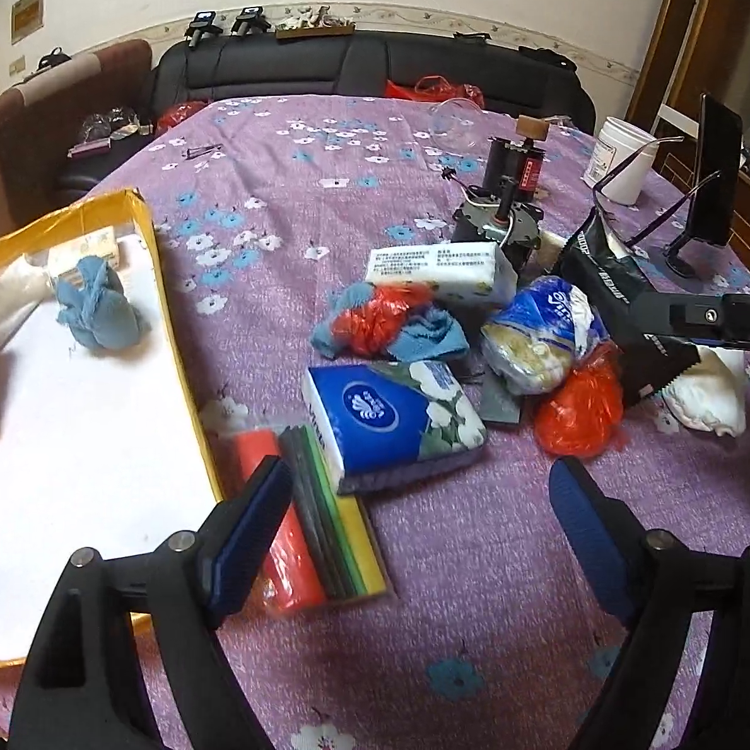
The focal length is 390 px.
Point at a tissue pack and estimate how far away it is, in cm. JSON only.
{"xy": [389, 424], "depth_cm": 15.4}
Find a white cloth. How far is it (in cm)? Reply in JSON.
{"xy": [704, 398], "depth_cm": 21.6}
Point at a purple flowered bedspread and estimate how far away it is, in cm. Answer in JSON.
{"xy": [491, 646], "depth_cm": 12.8}
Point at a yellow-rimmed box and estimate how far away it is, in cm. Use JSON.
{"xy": [94, 452], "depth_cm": 14.3}
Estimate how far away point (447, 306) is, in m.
0.20
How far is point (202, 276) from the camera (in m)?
0.24
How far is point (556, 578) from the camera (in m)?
0.15
